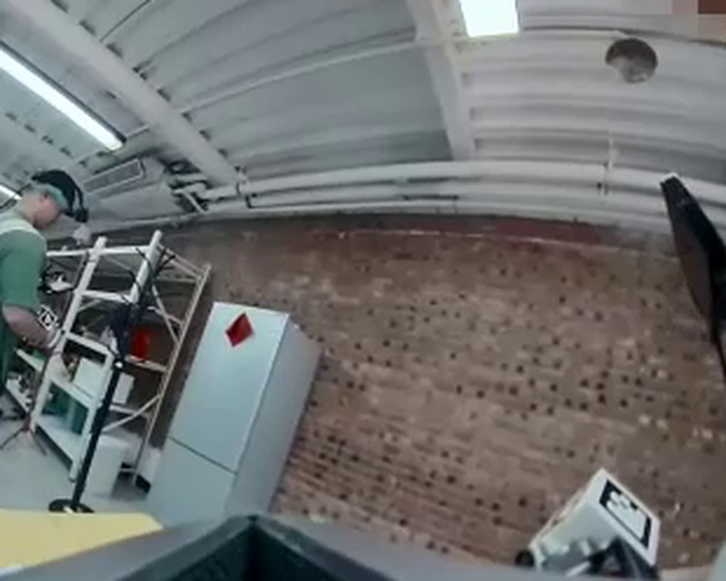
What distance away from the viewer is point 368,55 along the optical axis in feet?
5.355

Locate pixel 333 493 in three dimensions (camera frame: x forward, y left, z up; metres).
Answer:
(1.881, 0.115, -1.175)

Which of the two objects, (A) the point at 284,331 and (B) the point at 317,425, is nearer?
(A) the point at 284,331

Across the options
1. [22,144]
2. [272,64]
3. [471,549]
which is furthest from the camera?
[22,144]

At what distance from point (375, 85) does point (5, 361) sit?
2347 millimetres

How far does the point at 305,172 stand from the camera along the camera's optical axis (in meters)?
2.979

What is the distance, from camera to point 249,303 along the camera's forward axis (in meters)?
2.664

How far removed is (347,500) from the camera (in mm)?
1843

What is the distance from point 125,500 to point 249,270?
2046mm

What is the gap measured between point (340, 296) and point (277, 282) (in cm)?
55.1

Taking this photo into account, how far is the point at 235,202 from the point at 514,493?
2.796 meters

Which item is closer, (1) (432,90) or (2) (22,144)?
(1) (432,90)

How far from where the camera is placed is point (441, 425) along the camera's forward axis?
1.904 meters

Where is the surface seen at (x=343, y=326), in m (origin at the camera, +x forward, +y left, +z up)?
(2.331, 0.124, -0.235)

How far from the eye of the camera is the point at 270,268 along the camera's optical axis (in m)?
2.743

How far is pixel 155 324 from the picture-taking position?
9.224ft

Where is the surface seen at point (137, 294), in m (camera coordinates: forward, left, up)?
(2.182, 1.596, 0.012)

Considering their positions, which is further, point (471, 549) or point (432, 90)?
point (432, 90)

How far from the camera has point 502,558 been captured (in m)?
1.518

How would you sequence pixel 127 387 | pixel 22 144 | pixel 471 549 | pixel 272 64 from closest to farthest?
pixel 471 549, pixel 272 64, pixel 127 387, pixel 22 144

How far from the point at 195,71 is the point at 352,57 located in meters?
1.124

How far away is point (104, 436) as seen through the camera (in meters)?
1.894

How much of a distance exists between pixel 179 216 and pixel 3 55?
2146 mm
